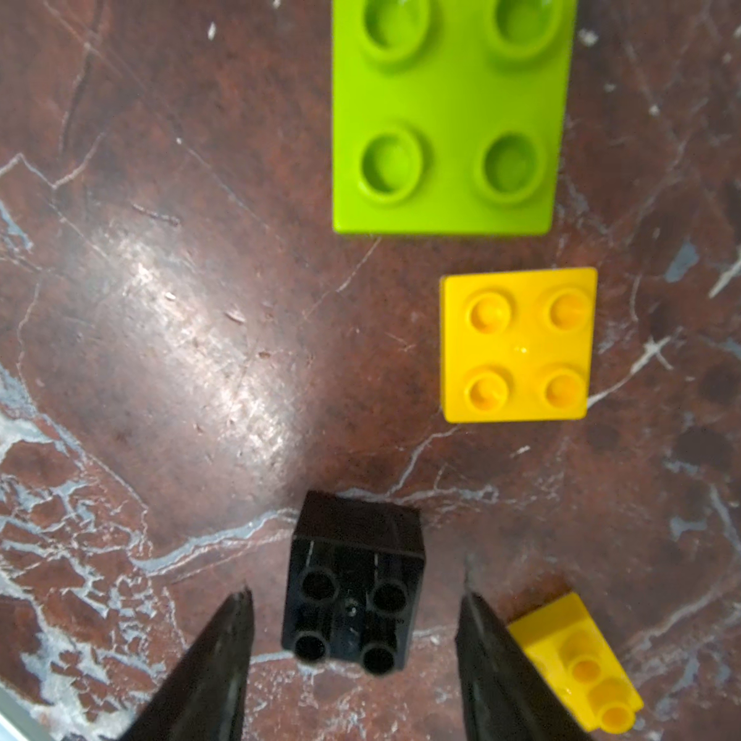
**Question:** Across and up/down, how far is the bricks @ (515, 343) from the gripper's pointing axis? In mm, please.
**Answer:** It's 36mm to the right and 51mm up in the gripper's frame.

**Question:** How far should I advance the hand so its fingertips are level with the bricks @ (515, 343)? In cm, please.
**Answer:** Around 2.4cm forward.

